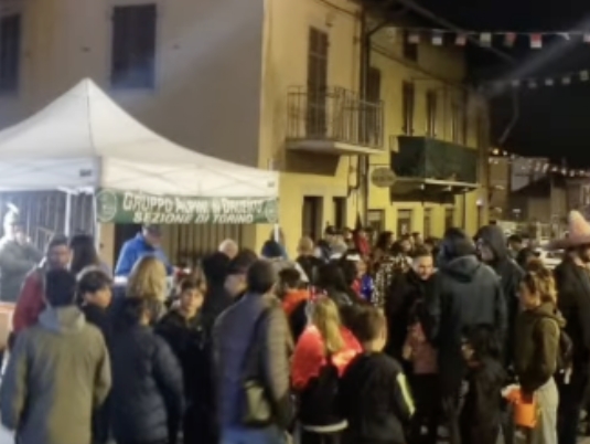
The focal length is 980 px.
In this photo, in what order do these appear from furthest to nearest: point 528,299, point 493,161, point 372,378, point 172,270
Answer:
point 493,161, point 172,270, point 528,299, point 372,378

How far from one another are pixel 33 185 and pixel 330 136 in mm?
10734

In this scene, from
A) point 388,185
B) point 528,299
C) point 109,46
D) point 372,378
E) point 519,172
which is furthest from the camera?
point 519,172

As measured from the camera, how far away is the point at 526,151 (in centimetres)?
4262

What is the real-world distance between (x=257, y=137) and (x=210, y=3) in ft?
9.25

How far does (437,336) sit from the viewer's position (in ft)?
25.5

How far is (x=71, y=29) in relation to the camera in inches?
798

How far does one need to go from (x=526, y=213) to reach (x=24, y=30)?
52.6 meters

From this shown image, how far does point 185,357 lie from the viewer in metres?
6.82

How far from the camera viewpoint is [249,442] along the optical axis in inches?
222

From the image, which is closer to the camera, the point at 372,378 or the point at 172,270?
the point at 372,378

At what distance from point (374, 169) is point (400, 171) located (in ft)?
5.56

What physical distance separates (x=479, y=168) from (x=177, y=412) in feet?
96.3

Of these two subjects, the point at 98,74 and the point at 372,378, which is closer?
the point at 372,378

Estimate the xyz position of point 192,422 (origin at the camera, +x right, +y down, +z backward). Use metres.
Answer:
(-0.71, 1.37, -6.88)

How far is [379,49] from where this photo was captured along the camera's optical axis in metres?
24.9

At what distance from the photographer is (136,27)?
65.1 feet

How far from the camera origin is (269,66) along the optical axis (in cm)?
1915

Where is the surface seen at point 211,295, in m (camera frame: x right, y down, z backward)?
(-0.68, 0.59, -8.09)

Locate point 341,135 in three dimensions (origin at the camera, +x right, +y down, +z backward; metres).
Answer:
(1.01, -1.89, -21.30)

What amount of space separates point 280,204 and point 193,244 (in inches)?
83.1

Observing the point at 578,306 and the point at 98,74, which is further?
the point at 98,74

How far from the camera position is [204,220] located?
1122 centimetres
